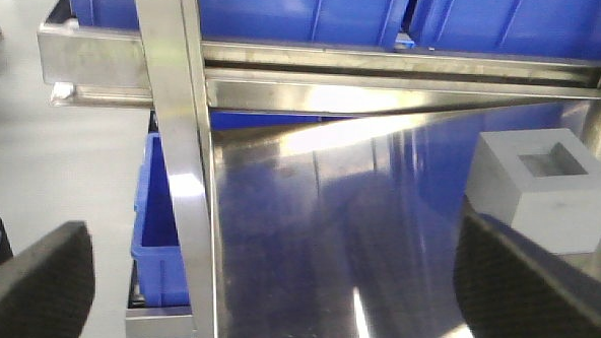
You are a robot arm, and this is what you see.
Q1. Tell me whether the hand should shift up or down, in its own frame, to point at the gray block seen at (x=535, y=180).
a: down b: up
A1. a: down

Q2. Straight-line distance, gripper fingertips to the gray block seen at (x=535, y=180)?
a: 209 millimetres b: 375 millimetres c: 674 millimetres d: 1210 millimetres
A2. b: 375 millimetres

